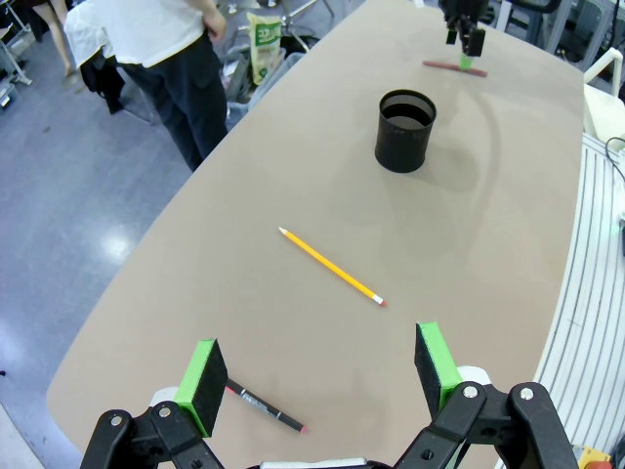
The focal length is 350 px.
more distant: the surface at (26, 172) or the black pen near (263, 408): surface at (26, 172)
depth separation the surface at (420, 243) to the surface at (270, 142) (millimetres): 101
the surface at (89, 212) z-depth (millimetres): 1737
the surface at (319, 431) distance to camera (millimetres): 388
the surface at (369, 336) depth (millimetres): 434
viewer distance to the surface at (443, 128) (millimetres): 570
Euclidean distance the surface at (420, 243) to the black pen near (263, 408) (millimetres): 304
